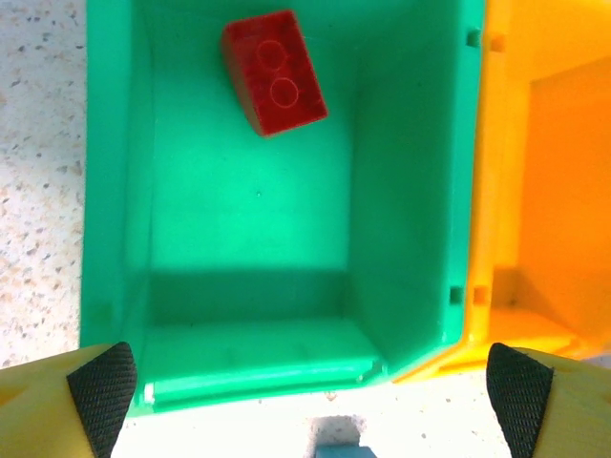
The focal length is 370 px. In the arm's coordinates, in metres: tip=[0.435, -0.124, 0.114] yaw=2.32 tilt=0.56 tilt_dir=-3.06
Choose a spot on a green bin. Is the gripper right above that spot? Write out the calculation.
Green bin: pixel (287, 262)
Where the gripper would land: (241, 290)
Offset right in the picture ≈ 0.024 m
Offset up in the picture ≈ 0.012 m
Picture right, in the arm's axes = (cos(yaw), sin(yaw)) = (cos(2.32), sin(2.32)) = (-0.681, 0.732)
Picture up, in the arm's axes = (-sin(yaw), cos(yaw)) = (-0.732, -0.681)
Move = offset right × picture right + offset up × picture up = 0.024 × (-0.681, 0.732) + 0.012 × (-0.732, -0.681) = (-0.025, 0.009) m
Target = tip + move = (0.435, -0.124) + (-0.025, 0.009) = (0.410, -0.115) m
Length of the move = √((-0.025)² + 0.009²) = 0.027 m
Lined up (within 0.02 m)? 0.027 ≥ 0.02, so no
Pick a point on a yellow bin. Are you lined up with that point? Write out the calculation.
Yellow bin: pixel (539, 262)
Where the gripper would land: (241, 290)
Offset right in the picture ≈ 0.172 m
Offset up in the picture ≈ 0.008 m
Picture right, in the arm's axes = (cos(yaw), sin(yaw)) = (cos(2.32), sin(2.32)) = (-0.681, 0.732)
Picture up, in the arm's axes = (-sin(yaw), cos(yaw)) = (-0.732, -0.681)
Move = offset right × picture right + offset up × picture up = 0.172 × (-0.681, 0.732) + 0.008 × (-0.732, -0.681) = (-0.123, 0.120) m
Target = tip + move = (0.435, -0.124) + (-0.123, 0.120) = (0.312, -0.004) m
Length of the move = √((-0.123)² + 0.120²) = 0.172 m
Lined up (within 0.02 m)? 0.172 ≥ 0.02, so no
